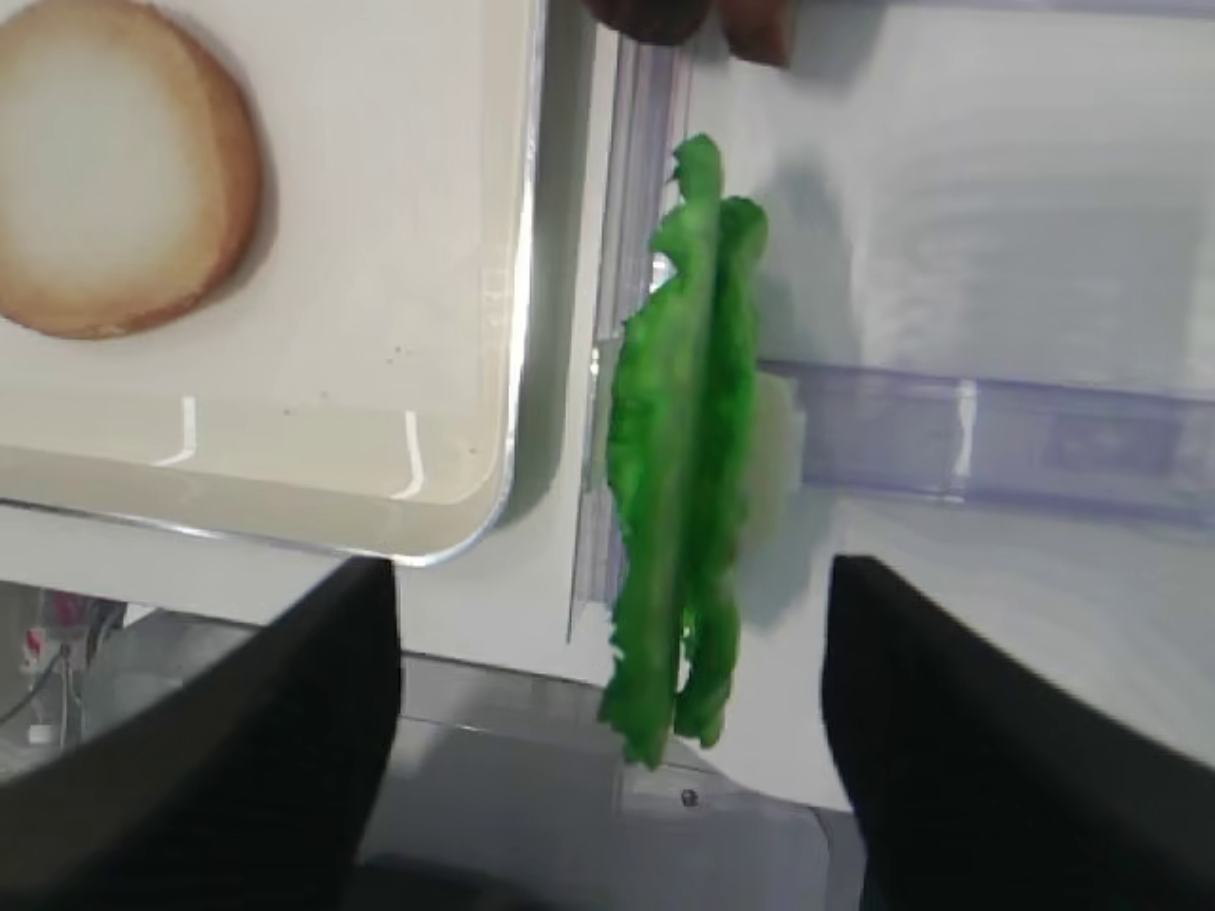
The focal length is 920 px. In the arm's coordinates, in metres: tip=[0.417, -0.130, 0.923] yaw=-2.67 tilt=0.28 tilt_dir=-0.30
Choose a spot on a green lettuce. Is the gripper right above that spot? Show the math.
Green lettuce: at (682, 439)
Spot straight below the gripper: (632, 572)
Error right in the image: about 0.006 m
Error up in the image: about 0.018 m
Image right, in the arm's axes = (cos(yaw), sin(yaw)) = (cos(-2.67), sin(-2.67)) = (-0.891, -0.454)
Image up, in the arm's axes = (-sin(yaw), cos(yaw)) = (0.454, -0.891)
Move = error right * image right + error up * image up = 0.006 * (-0.891, -0.454) + 0.018 * (0.454, -0.891) = (0.003, -0.019) m
Target = tip + move = (0.417, -0.130) + (0.003, -0.019) = (0.420, -0.149) m
Distance to move = sqrt(0.003^2 + (-0.019)^2) = 0.019 m
Lined up (within 0.02 m)? 0.019 < 0.02, so yes
